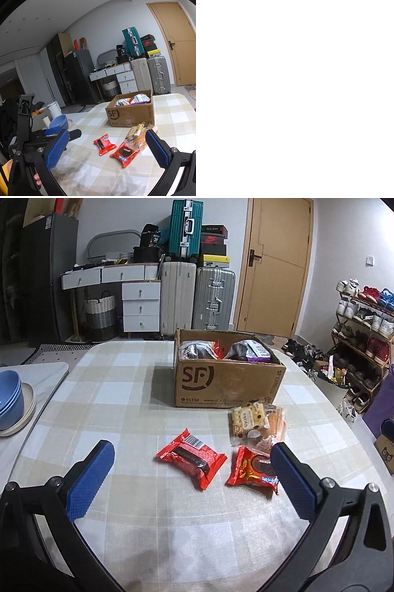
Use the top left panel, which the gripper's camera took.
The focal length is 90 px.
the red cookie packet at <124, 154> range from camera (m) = 0.219
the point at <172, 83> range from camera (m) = 1.590
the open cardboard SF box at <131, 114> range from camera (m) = 0.331
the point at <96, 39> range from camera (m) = 2.097
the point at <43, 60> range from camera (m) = 2.817
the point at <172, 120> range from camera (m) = 0.278
